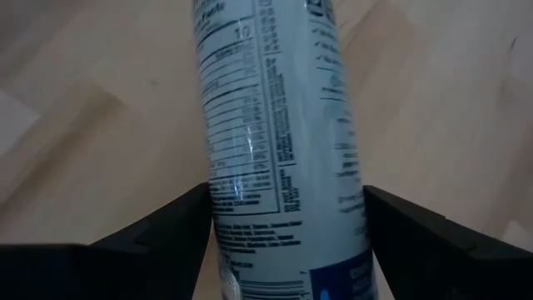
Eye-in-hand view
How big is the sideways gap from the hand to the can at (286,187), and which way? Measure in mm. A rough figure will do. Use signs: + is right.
-5
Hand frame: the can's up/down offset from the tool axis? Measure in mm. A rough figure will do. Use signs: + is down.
-19
